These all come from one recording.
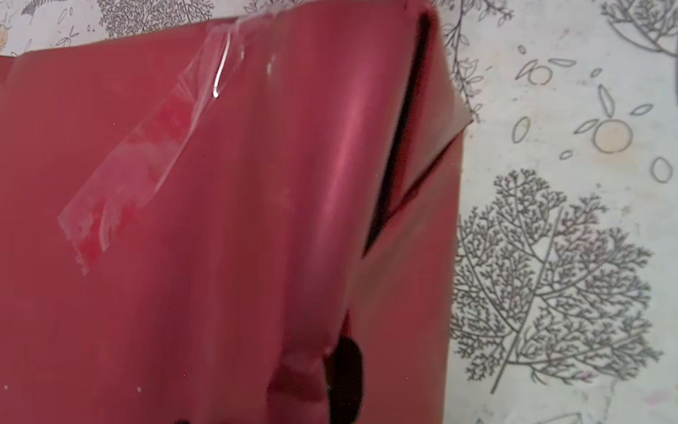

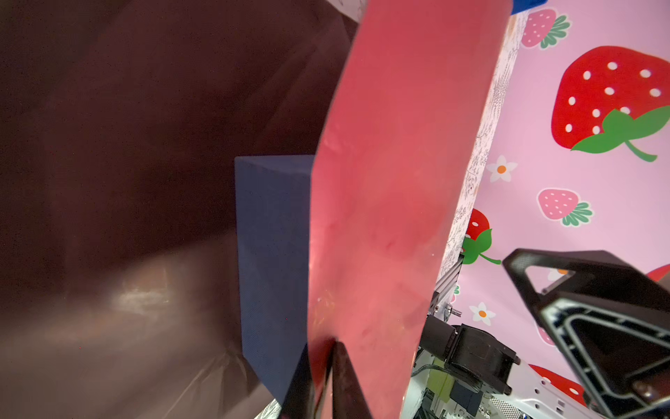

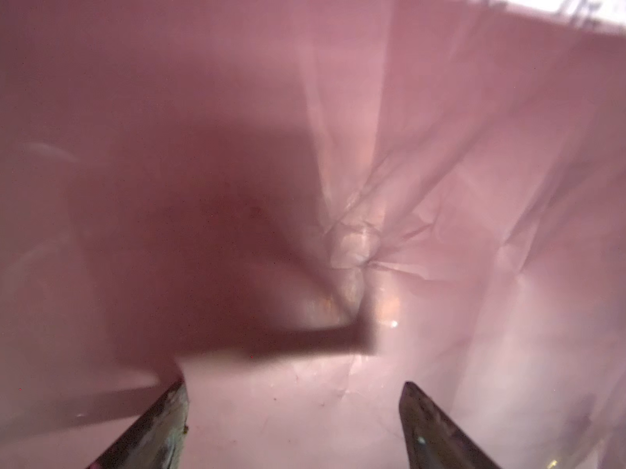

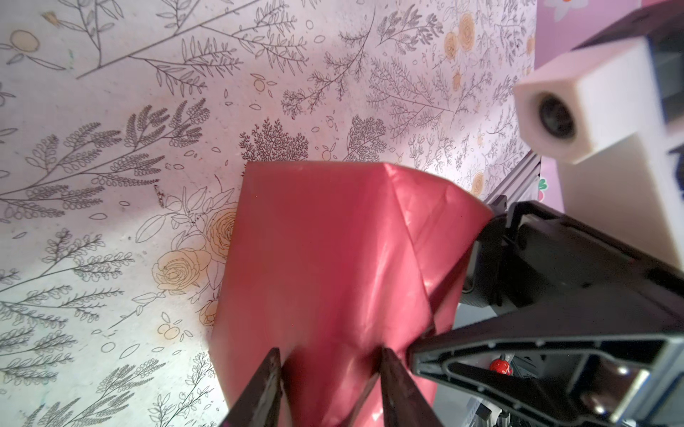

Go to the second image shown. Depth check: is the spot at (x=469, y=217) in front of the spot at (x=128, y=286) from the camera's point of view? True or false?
false
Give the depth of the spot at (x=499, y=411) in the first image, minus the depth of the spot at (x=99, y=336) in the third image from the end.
4.8 cm
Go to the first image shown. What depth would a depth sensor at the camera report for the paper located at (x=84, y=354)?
11.2 cm
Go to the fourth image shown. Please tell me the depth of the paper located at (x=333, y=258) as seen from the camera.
9.2 cm
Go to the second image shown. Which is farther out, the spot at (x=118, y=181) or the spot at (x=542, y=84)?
the spot at (x=542, y=84)
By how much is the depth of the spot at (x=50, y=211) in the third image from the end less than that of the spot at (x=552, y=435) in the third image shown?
9.3 cm
